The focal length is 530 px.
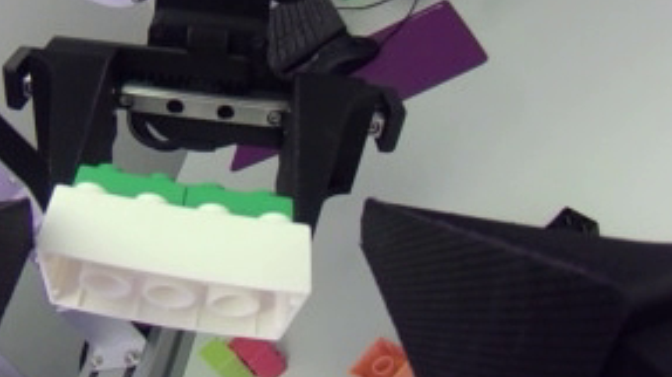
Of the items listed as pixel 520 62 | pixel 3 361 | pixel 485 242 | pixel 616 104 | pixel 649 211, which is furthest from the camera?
pixel 3 361

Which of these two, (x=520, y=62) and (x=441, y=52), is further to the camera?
(x=441, y=52)

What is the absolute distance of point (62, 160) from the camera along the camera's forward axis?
141mm

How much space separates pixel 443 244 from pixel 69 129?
0.387ft

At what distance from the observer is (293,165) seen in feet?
0.539

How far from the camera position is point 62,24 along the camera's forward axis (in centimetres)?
176.6

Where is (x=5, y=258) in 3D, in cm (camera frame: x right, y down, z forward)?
(-6.3, 1.7, 9.0)

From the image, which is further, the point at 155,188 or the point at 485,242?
the point at 155,188

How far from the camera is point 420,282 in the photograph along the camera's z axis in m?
0.096

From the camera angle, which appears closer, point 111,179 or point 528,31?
point 111,179

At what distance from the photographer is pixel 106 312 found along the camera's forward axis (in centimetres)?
13.1

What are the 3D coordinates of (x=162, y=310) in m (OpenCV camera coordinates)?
(-0.043, 0.033, 0.133)

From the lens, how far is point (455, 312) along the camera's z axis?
8.4 cm

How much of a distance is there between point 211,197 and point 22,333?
1381 mm

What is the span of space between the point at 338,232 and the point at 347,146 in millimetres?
292

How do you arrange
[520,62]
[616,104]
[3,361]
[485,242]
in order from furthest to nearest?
[3,361]
[520,62]
[616,104]
[485,242]

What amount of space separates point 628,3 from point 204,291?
0.584 metres

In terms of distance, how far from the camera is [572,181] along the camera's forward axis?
0.388m

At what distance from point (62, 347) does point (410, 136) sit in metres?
1.257

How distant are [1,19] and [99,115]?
66.86 inches

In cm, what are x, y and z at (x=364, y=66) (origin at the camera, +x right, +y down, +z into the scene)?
(4.2, -16.9, 74.3)

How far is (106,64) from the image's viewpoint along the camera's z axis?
16.8 cm

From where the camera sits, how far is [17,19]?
1.510 meters
